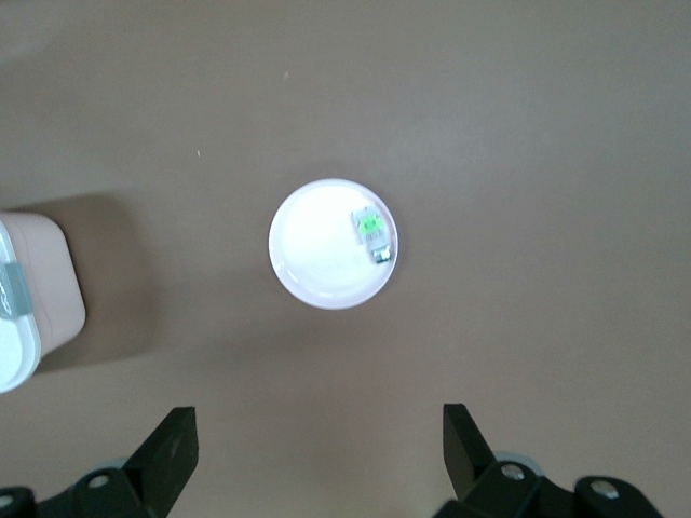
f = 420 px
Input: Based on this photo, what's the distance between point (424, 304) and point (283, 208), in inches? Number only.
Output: 9.8
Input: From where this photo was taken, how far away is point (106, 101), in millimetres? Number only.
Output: 595
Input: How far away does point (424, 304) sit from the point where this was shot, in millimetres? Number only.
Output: 620
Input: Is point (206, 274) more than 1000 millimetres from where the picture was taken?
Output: nope
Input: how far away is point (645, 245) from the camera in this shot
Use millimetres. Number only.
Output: 596
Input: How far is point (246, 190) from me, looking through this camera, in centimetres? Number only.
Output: 60.6
